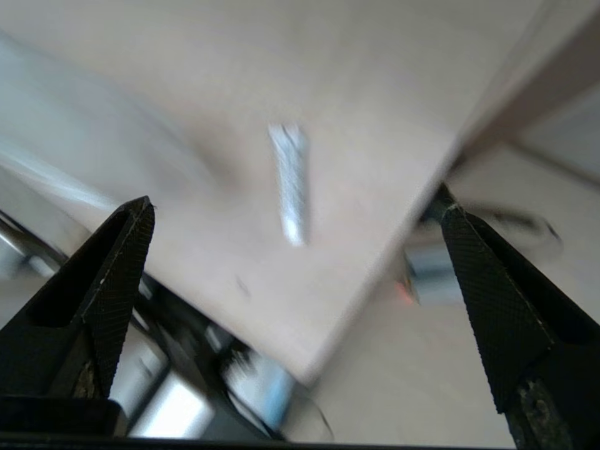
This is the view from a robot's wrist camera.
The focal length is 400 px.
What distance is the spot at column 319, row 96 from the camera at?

Roughly 26.9 centimeters from the viewpoint.

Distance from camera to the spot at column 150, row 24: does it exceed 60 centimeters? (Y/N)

N.

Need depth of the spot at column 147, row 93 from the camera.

28.6 centimeters, roughly.

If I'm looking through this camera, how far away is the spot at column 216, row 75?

The depth is 27.9 centimeters.

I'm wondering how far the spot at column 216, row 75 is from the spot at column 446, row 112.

Close to 15.4 centimeters.

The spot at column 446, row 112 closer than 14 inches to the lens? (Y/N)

Y.

